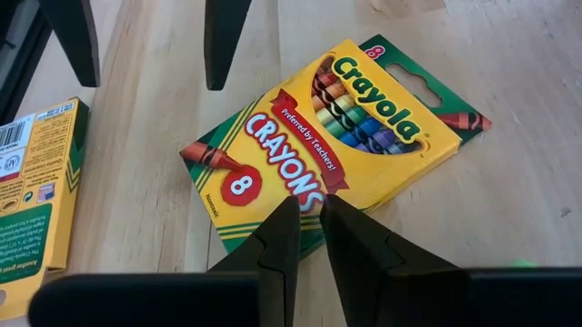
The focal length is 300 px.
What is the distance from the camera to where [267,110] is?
136 mm

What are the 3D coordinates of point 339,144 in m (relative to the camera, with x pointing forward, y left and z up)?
(0.123, -0.021, 0.007)

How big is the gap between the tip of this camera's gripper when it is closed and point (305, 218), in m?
0.008

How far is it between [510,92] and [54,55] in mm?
287

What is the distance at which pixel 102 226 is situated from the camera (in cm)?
14.3

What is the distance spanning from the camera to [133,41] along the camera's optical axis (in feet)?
0.652

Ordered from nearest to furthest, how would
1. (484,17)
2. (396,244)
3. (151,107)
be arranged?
1. (396,244)
2. (484,17)
3. (151,107)

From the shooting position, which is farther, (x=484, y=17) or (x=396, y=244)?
(x=484, y=17)

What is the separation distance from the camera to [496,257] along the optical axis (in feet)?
0.325

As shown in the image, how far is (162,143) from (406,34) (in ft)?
0.445

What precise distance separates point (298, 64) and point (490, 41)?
0.089m

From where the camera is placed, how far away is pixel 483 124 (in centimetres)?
11.8

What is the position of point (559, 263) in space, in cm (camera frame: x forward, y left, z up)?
(9.4, -8.7, -3.3)

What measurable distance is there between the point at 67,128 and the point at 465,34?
0.699 ft

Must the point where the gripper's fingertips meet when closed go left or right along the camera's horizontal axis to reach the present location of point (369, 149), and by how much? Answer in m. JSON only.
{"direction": "right", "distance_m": 0.022}

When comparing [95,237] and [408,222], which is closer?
[408,222]

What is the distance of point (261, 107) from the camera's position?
138 mm

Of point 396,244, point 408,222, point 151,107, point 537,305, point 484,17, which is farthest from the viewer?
point 151,107

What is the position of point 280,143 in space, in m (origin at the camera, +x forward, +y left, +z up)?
(0.128, 0.004, 0.008)

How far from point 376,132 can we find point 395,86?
2.3cm

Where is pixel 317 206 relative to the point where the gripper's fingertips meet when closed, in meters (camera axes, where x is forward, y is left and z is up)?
(0.006, -0.001, 0.001)

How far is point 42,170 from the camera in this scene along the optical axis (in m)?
0.157

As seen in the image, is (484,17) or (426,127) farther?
(484,17)

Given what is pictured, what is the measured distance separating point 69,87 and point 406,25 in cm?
21.2

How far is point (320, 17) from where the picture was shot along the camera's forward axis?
163 mm

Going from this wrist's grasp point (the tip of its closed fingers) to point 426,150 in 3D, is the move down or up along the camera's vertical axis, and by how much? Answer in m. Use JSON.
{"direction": "up", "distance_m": 0.023}

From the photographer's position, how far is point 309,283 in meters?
0.109
